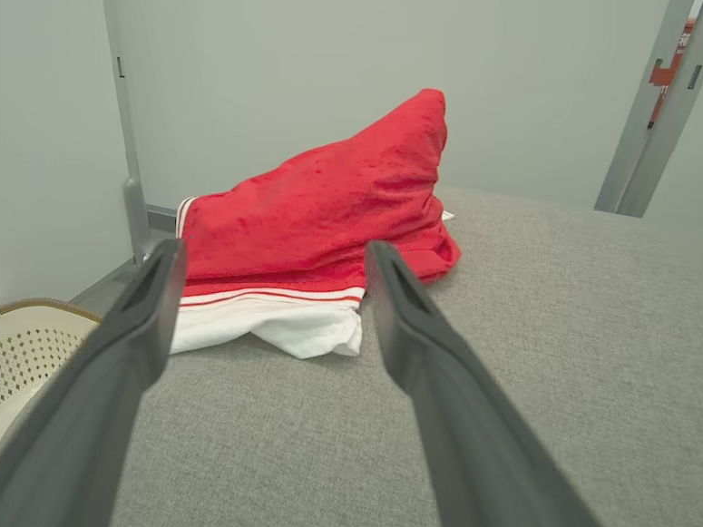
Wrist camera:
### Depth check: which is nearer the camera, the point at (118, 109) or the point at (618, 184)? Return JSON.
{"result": "point at (118, 109)"}

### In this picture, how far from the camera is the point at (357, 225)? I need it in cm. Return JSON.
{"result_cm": 33.0}

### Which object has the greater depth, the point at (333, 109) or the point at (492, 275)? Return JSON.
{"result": "point at (333, 109)"}

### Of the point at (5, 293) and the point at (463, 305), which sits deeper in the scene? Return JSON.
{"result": "point at (5, 293)"}

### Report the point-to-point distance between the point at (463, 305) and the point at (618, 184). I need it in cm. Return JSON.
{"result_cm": 59.8}

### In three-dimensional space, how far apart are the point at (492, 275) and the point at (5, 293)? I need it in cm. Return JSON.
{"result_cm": 64.0}

